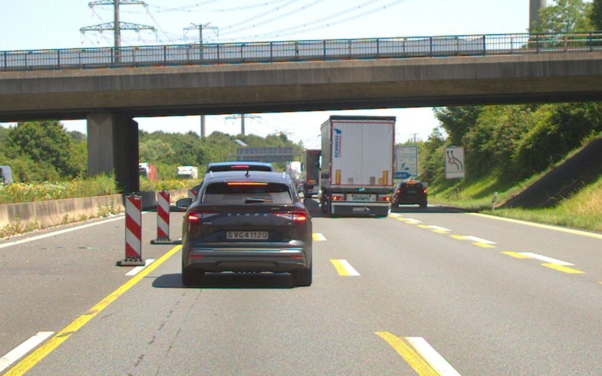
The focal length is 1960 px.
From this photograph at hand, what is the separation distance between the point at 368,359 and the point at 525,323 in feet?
15.8

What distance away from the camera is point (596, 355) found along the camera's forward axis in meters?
16.9

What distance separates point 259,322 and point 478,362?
15.0ft

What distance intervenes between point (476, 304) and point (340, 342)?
5809 millimetres

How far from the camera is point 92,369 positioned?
1528 cm

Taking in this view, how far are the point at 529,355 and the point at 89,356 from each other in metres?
3.77

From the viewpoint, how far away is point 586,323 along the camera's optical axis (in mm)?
20574

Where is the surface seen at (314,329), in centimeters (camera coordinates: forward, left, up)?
(1954, -13, -140)

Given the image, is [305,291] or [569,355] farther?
[305,291]

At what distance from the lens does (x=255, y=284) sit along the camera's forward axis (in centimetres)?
2712

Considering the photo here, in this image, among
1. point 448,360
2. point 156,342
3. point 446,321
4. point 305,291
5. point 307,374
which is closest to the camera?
point 307,374

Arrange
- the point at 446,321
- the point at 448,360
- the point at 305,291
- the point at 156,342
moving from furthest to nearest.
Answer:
the point at 305,291, the point at 446,321, the point at 156,342, the point at 448,360

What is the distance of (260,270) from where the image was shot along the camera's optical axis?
26.5 metres

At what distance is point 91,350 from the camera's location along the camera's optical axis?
1702 centimetres

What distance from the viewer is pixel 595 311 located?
22530 millimetres

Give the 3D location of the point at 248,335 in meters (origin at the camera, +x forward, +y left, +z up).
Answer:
(18.63, 0.49, -1.39)

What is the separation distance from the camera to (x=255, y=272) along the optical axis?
88.0 ft

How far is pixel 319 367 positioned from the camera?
15.7m

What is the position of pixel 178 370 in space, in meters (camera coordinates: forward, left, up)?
(15.11, 0.94, -1.40)

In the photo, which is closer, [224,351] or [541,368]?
[541,368]

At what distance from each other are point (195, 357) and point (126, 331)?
2.82 m

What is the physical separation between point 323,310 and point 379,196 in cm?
5474

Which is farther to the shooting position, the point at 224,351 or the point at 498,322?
the point at 498,322
